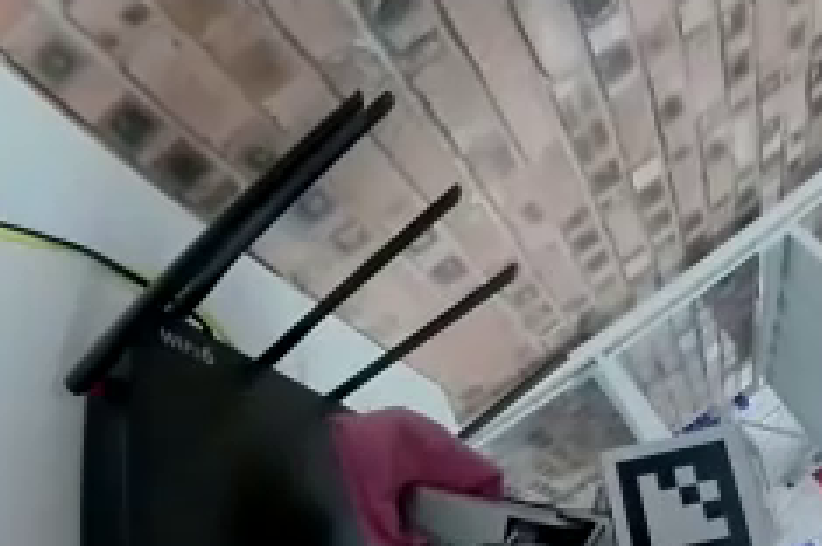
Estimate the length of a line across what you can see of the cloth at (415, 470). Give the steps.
Actual span ≈ 7.7 cm
Endpoints: (351, 493), (473, 450)
Span in the image = √((473 - 351)² + (493 - 450)²) = 129 px
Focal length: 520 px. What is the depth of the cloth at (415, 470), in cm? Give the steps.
Depth = focal length × actual span / span in the image = 520 × 7.7 / 129 = 31.0 cm
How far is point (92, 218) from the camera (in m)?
0.341
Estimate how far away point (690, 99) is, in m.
0.683
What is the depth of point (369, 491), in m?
0.292
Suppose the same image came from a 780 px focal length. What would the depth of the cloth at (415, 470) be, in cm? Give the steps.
Depth = focal length × actual span / span in the image = 780 × 7.7 / 129 = 46.6 cm
